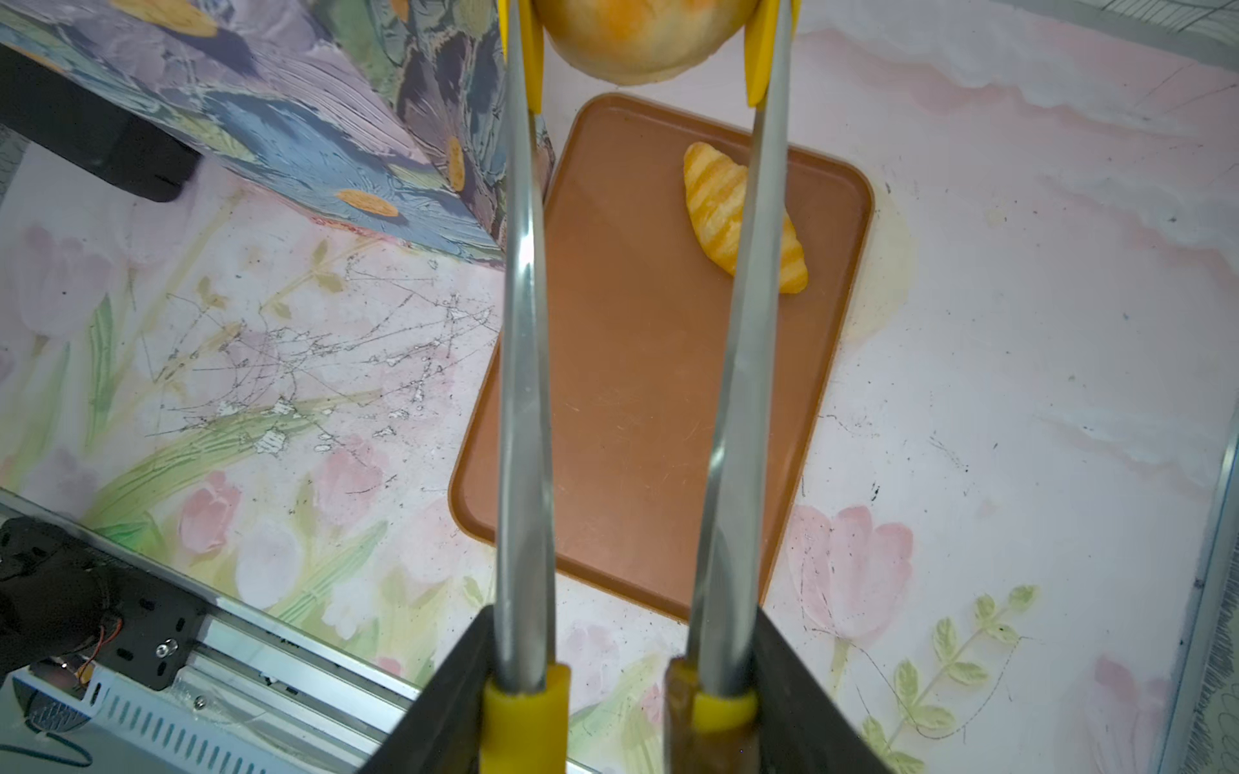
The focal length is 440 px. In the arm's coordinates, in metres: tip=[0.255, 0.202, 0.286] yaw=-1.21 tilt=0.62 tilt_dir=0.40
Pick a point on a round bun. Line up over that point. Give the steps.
Round bun: pixel (643, 40)
Going straight down, the gripper lands at: (624, 496)
Gap right in the picture ≈ 0.006 m
Gap up in the picture ≈ 0.117 m
Picture right, in the arm's axes = (cos(yaw), sin(yaw)) = (cos(-1.21), sin(-1.21)) = (0.353, -0.936)
Picture up, in the arm's axes = (-sin(yaw), cos(yaw)) = (0.936, 0.353)
Move = gap right × picture right + gap up × picture up = 0.006 × (0.353, -0.936) + 0.117 × (0.936, 0.353) = (0.112, 0.036) m
New position = tip + move = (0.255, 0.202) + (0.112, 0.036) = (0.367, 0.238) m
Length of the move = √(0.112² + 0.036²) = 0.118 m
Lined up before the move (within 0.02 m)? 0.118 ≥ 0.02, so no
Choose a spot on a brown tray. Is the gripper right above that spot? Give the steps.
Brown tray: pixel (637, 436)
Going straight down, the gripper lands at: (624, 496)
Gap right in the picture ≈ 0.011 m
Gap up in the picture ≈ 0.046 m
Picture right, in the arm's axes = (cos(yaw), sin(yaw)) = (cos(-1.21), sin(-1.21)) = (0.353, -0.936)
Picture up, in the arm's axes = (-sin(yaw), cos(yaw)) = (0.936, 0.353)
Move = gap right × picture right + gap up × picture up = 0.011 × (0.353, -0.936) + 0.046 × (0.936, 0.353) = (0.047, 0.006) m
New position = tip + move = (0.255, 0.202) + (0.047, 0.006) = (0.302, 0.208) m
Length of the move = √(0.047² + 0.006²) = 0.047 m
Lined up (within 0.02 m)? 0.047 ≥ 0.02, so no
